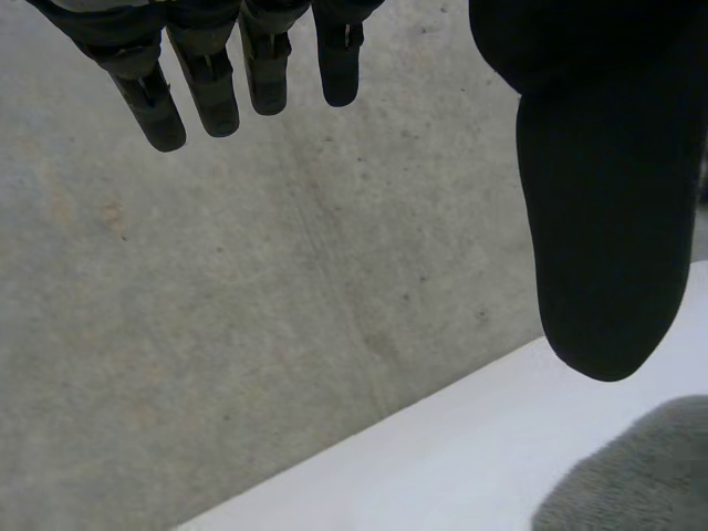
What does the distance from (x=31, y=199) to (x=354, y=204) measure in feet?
1.414

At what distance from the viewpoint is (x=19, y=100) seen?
560mm

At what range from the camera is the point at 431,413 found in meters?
0.591

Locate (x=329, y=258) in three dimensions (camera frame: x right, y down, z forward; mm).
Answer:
(-39, -16, 650)

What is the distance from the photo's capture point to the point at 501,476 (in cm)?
38.4

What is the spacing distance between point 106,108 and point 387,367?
0.539m

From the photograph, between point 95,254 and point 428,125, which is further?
point 428,125

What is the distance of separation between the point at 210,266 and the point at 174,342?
0.370 feet

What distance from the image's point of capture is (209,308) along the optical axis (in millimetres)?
595

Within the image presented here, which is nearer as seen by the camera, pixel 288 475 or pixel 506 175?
pixel 288 475

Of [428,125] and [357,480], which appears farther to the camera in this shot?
[428,125]

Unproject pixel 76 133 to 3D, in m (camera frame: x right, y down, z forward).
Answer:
(-0.371, -0.182, 0.574)

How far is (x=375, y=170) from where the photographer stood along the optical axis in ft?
2.257

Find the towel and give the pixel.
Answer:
[637,477]

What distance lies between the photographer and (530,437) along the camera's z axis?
429 millimetres

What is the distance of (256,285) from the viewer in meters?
0.615

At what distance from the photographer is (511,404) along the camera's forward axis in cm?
51.8

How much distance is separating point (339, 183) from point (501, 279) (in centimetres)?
31.5
